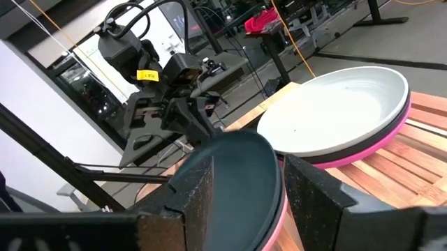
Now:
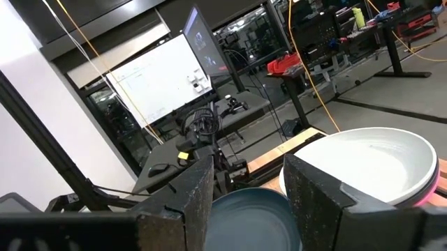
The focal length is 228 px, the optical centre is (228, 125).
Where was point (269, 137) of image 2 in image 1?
[252, 98]
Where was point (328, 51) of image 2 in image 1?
[306, 3]
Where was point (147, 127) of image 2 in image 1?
[127, 101]
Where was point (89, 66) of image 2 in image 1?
[52, 42]
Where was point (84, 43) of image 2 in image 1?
[39, 16]
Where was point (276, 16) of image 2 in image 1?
out of view
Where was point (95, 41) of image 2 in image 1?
[50, 13]
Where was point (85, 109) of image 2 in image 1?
[57, 89]
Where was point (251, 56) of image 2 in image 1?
[227, 16]
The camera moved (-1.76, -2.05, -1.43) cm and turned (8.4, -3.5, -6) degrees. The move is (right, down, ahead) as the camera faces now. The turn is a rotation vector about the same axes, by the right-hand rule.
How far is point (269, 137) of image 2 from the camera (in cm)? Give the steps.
Match in image 1: (252, 98)
Lens distortion: small
Corrected for the turn = (252, 98) rotated by (-8.4, 3.5, 6) degrees = (267, 135)
Disparity in x = 267 − 269 = -2 px, too small to triangulate
Depth by eye ≈ 306.4 cm
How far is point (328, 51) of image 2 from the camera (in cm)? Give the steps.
Match in image 1: (306, 3)
Lens distortion: small
Corrected for the turn = (306, 3) rotated by (-8.4, 3.5, 6) degrees = (327, 50)
Disparity in x = 327 − 328 = -1 px, too small to triangulate
Depth by eye ≈ 226.5 cm
